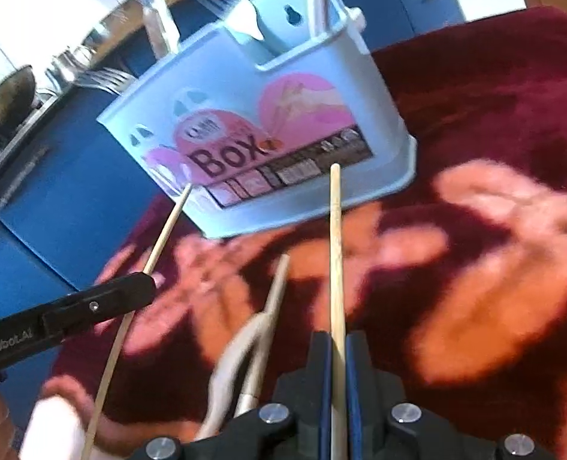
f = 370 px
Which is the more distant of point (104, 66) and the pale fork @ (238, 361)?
point (104, 66)
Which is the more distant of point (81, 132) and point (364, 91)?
point (81, 132)
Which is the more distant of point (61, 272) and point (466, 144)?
point (61, 272)
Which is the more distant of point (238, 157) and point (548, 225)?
point (238, 157)
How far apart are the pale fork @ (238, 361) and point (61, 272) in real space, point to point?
about 63.7 cm
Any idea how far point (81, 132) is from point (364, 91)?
about 62.2 cm
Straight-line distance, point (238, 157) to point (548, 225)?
about 18.3 cm
